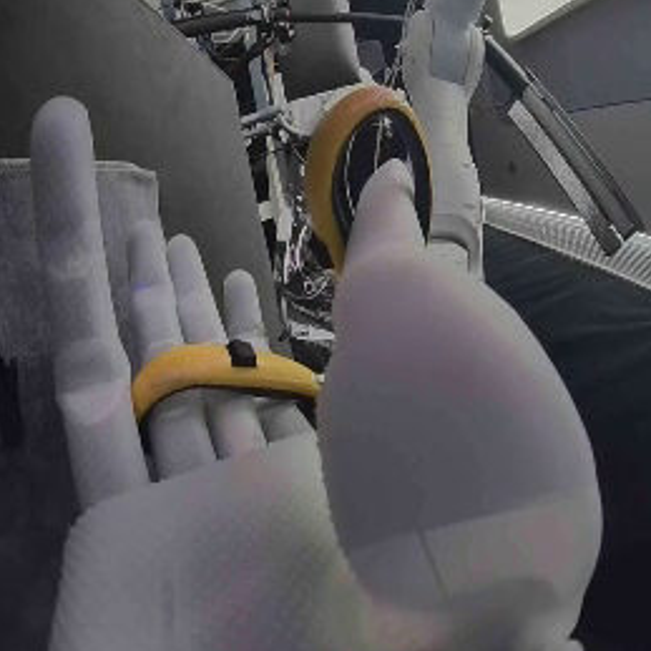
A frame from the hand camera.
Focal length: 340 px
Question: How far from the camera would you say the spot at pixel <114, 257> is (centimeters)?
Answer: 21.1 centimeters

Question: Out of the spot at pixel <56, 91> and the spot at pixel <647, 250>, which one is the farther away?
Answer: the spot at pixel <647, 250>

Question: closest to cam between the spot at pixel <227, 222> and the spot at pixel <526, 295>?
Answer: the spot at pixel <227, 222>

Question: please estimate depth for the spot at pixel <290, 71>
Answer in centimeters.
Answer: 131.6 centimeters

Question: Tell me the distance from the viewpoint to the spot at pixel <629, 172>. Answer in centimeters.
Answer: 116.3 centimeters

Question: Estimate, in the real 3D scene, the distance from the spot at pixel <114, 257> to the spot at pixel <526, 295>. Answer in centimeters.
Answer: 183.9 centimeters

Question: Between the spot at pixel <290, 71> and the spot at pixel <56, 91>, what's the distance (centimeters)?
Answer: 139.7 centimeters

